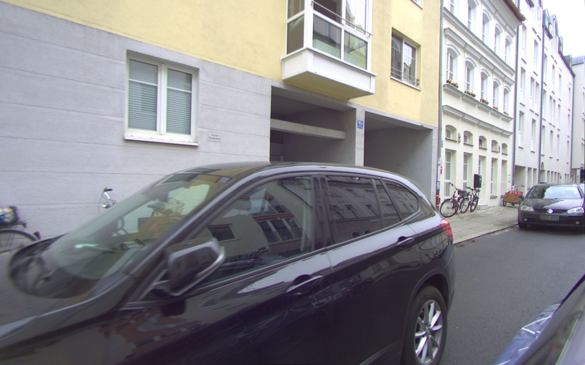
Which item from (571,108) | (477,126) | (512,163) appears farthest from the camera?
(571,108)

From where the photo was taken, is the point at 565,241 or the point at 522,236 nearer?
the point at 565,241

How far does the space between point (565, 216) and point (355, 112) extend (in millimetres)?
6947

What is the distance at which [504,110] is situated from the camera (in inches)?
652

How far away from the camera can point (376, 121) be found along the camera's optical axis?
36.9 ft

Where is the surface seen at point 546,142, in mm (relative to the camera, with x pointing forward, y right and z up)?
(24259, 20692, 2845)

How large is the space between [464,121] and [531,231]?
5419 millimetres

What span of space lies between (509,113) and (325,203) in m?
18.5

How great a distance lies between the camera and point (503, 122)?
1659cm

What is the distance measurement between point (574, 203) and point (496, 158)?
320 inches

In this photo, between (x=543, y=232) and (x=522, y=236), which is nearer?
(x=522, y=236)

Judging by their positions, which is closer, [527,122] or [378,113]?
[378,113]

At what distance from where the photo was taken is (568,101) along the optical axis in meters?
29.7

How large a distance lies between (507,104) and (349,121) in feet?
48.3

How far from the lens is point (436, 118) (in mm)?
11023

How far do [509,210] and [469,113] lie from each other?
5.06m

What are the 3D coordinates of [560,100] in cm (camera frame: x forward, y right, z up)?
(2699, 2426, 673)

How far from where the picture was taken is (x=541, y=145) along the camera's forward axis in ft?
74.4

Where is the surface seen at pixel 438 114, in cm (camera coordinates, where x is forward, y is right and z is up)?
(1110, 551, 230)

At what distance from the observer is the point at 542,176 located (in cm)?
2472

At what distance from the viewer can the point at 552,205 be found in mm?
9195

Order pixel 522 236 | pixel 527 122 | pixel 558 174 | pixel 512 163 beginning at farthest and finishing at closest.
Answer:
pixel 558 174 > pixel 527 122 > pixel 512 163 > pixel 522 236

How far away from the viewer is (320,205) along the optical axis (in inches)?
144
